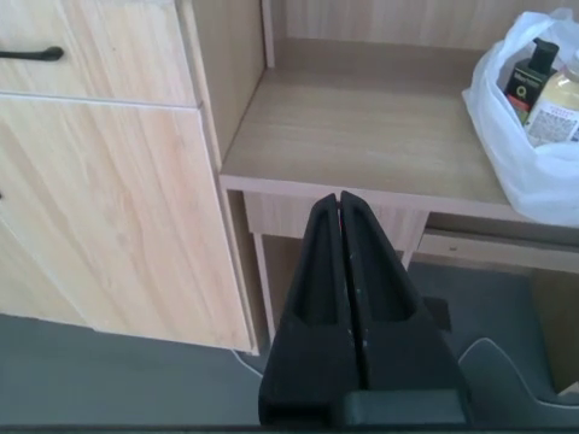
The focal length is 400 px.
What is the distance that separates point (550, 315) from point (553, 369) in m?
0.121

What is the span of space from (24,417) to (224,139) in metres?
0.793

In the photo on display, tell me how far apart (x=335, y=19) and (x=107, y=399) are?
90.3 centimetres

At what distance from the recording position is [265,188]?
1.689 feet

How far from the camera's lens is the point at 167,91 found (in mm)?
435

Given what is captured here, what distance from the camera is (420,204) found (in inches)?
19.37

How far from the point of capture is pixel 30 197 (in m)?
0.595

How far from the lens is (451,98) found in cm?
61.5

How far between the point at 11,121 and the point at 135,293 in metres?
0.375

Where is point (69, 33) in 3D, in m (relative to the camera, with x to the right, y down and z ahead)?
(-0.219, -0.183, 0.403)

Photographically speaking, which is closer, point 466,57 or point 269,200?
point 269,200

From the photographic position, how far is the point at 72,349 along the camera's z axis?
93.8 cm

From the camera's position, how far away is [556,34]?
20.47 inches

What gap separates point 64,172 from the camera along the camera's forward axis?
21.56 inches

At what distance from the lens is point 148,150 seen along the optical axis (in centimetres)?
49.7

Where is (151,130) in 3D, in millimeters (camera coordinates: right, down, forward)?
(-163, -101, 475)

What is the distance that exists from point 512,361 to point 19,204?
1043 mm

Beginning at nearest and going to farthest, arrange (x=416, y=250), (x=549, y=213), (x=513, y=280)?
(x=549, y=213)
(x=416, y=250)
(x=513, y=280)

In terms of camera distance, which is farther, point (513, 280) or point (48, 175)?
point (513, 280)

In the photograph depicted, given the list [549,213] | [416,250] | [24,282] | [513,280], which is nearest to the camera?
[549,213]

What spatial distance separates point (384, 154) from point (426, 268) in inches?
25.46

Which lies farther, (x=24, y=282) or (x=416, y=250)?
(x=24, y=282)

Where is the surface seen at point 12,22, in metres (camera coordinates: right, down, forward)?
(-0.275, -0.194, 0.404)
